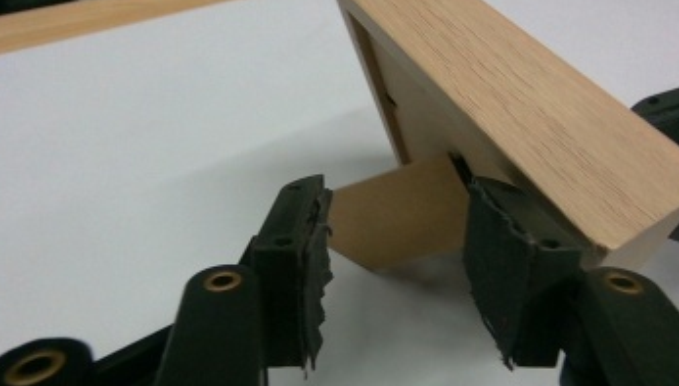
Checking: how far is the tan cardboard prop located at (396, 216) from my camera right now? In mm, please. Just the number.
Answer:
163
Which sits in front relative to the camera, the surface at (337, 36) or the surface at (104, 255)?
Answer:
surface at (104, 255)
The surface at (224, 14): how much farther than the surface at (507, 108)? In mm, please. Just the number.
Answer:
247
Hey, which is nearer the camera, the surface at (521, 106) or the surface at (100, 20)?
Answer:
surface at (521, 106)
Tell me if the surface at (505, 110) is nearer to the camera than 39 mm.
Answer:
no
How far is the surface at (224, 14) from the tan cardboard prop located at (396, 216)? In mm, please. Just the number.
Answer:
257
